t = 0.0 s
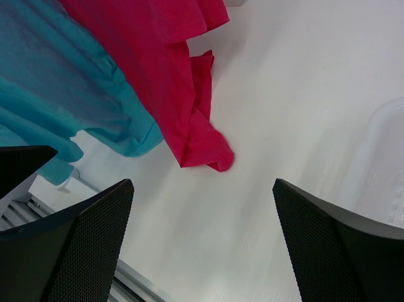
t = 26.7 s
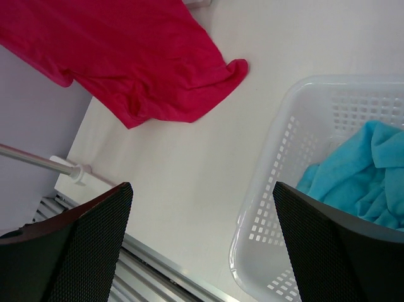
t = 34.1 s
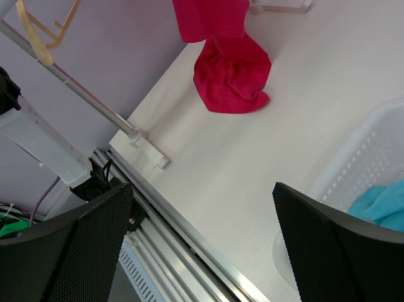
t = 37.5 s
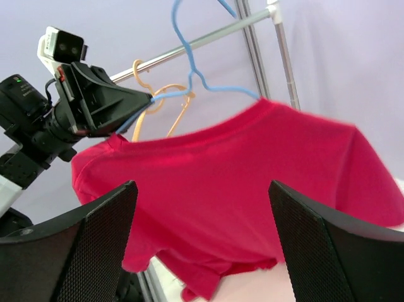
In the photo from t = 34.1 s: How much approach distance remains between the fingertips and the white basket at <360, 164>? 4.4 inches
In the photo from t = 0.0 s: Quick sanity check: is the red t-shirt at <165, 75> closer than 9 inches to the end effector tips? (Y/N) N
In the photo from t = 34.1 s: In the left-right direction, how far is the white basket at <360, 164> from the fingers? 8.0 inches right
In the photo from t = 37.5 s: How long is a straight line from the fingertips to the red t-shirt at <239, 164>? 8.3 inches
